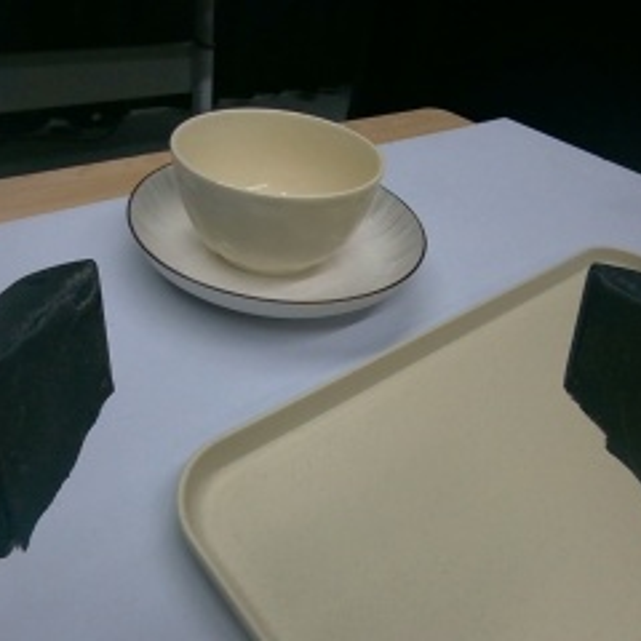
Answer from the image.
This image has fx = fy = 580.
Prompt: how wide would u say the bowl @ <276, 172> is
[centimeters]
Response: The bowl @ <276, 172>: about 10.4 cm.

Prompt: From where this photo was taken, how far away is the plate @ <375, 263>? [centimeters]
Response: It's roughly 36.5 cm from the lens.

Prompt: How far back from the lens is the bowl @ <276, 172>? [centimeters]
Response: 38.5 cm from the camera.

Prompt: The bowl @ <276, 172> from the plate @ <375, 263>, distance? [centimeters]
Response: ~9.1 cm

